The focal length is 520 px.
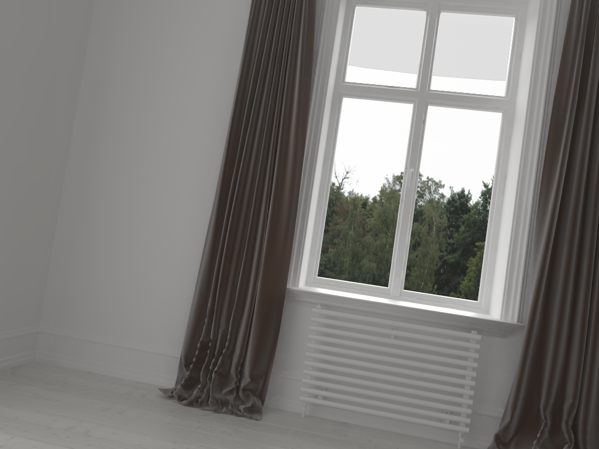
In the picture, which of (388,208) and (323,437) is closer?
(323,437)

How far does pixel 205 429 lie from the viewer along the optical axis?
2414 mm

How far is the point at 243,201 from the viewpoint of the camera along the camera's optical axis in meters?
2.90

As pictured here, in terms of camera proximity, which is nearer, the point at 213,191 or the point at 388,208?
the point at 213,191

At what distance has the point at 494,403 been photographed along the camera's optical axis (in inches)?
108

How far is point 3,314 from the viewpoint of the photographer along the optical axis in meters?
2.84

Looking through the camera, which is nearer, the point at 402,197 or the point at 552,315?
the point at 552,315

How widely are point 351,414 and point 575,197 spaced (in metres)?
1.62

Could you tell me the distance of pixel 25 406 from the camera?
7.81 feet

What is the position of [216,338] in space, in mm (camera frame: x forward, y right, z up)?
(2902, -466, -640)

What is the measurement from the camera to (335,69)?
3254 mm

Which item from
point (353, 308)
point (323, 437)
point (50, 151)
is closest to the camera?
point (323, 437)

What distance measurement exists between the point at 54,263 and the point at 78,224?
286 millimetres

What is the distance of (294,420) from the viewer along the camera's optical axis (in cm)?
273

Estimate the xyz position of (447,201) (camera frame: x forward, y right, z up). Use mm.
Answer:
(3201, 915, 143)

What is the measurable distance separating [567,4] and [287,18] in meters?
1.54

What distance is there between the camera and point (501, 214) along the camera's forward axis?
311cm

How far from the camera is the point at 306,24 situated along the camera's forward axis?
293cm

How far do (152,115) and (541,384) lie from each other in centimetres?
263

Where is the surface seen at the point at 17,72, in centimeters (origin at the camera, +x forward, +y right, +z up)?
(270, -146, 79)

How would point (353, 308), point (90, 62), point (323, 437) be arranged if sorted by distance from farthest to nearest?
point (90, 62)
point (353, 308)
point (323, 437)

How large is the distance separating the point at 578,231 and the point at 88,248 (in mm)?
2753

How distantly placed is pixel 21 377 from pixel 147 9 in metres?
2.26
